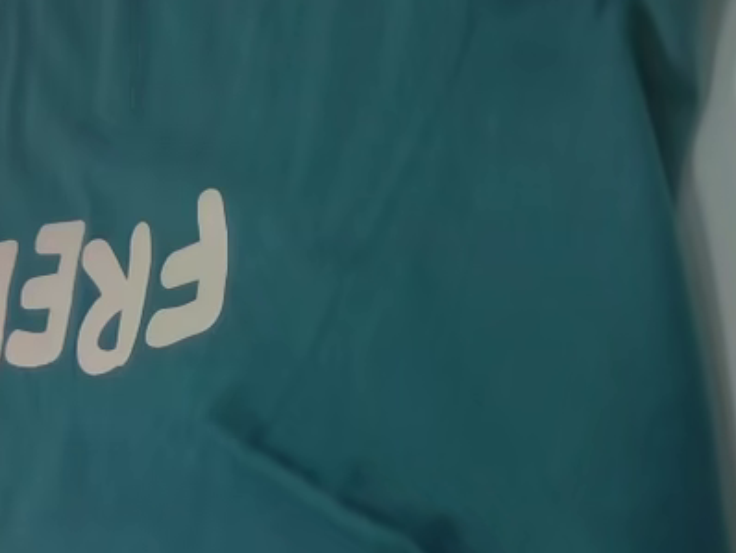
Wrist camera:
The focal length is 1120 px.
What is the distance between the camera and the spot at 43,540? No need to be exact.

35 cm.

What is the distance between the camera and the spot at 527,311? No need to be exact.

26 cm.

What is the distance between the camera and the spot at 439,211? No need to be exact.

29 cm.

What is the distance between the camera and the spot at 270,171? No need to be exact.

34 cm.

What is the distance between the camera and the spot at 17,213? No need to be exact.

43 cm.

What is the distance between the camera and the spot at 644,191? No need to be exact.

25 cm.

